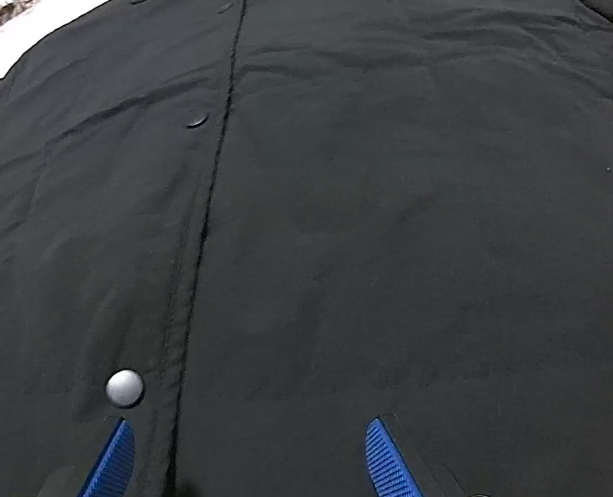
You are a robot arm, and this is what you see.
From the lens, the surface at (412,361) is about 13.4 cm away.
The z-distance from the camera to the black snap-front coat near (392,207) is 17.0 cm.
The round silver snap near (124,386) appears at a camera distance of 15.2 cm.
The depth of the surface at (359,298) is 15.2 cm.
The surface at (393,32) is at a depth of 24.4 cm.
